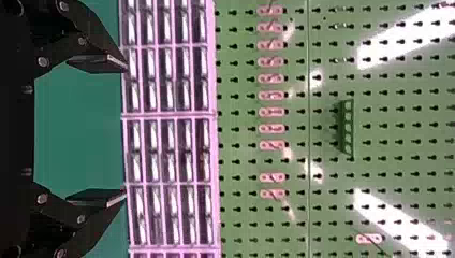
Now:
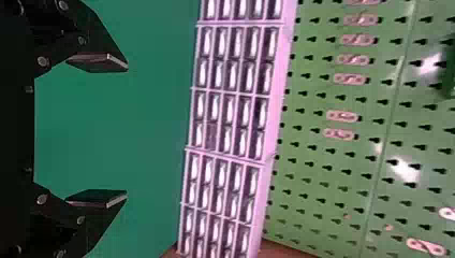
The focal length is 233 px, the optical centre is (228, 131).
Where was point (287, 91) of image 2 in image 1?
[220, 162]
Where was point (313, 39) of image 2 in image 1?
[236, 112]
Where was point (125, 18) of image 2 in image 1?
[42, 157]
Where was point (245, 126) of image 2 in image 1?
[191, 215]
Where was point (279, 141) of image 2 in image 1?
[221, 210]
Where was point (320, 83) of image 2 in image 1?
[249, 151]
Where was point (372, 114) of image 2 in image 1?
[296, 172]
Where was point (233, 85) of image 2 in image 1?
[172, 177]
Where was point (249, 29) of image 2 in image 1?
[180, 122]
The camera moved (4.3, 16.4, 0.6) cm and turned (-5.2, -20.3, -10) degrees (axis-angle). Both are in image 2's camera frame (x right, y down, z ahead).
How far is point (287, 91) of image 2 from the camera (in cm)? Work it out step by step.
Same point in image 1: (220, 162)
Lens distortion: small
With the camera's turn undone = (220, 162) rotated by (5.2, 20.3, 10) degrees = (301, 147)
Shift in y = 147 − 91 = 56 px
Pixels from centre = 147 − 131 = 16 px
Depth = (focal length × move down − pixels from centre × move ahead) ÷ shift = (233 × 16.4 − 16 × 0.6) ÷ 56 = (3821.2 − 9.6) ÷ 56 = 3811.6 ÷ 56 = 68.1 cm
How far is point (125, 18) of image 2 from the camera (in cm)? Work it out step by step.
Same point in image 1: (42, 157)
Lens distortion: small
With the camera's turn undone = (42, 157) rotated by (5.2, 20.3, 10) degrees = (151, 113)
Shift in y = 113 − 18 = 95 px
Pixels from centre = 113 − 131 = -18 px
Depth = (focal length × move down − pixels from centre × move ahead) ÷ shift = (233 × 16.4 − (-18) × 0.6) ÷ 95 = (3821.2 − (-10.8)) ÷ 95 = 3832 ÷ 95 = 40.3 cm
